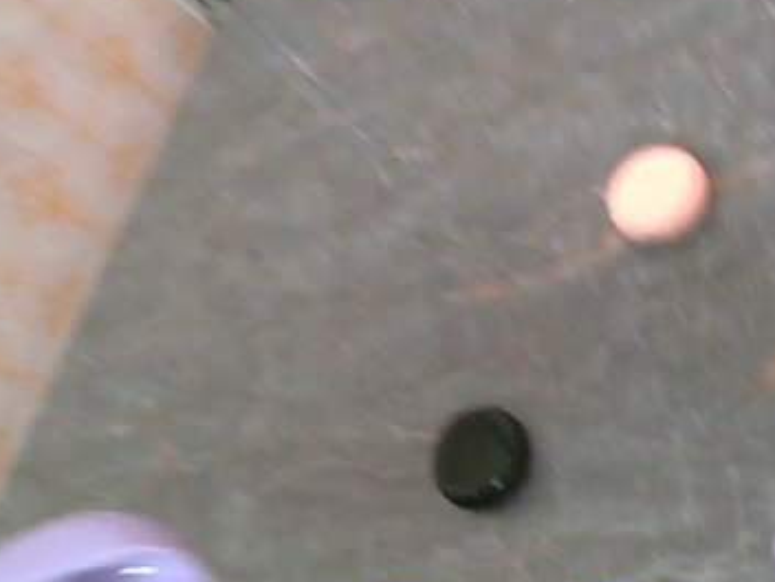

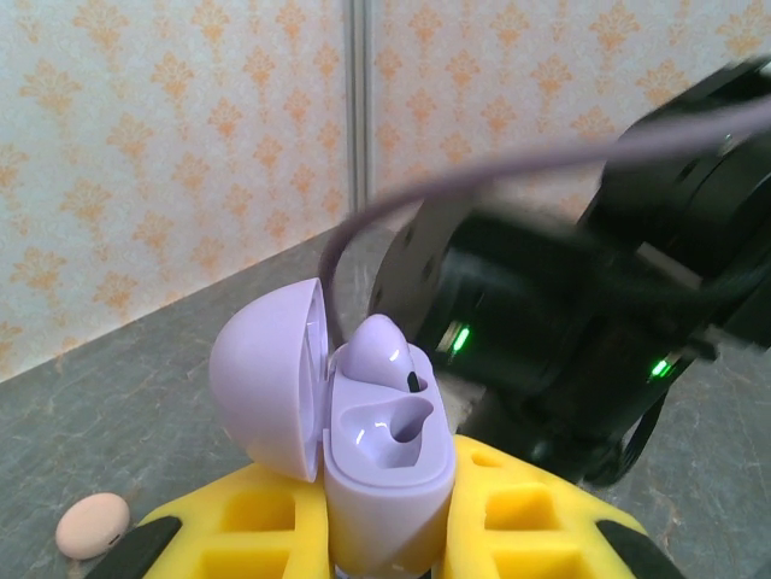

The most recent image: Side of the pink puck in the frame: left.
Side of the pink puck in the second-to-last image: right.
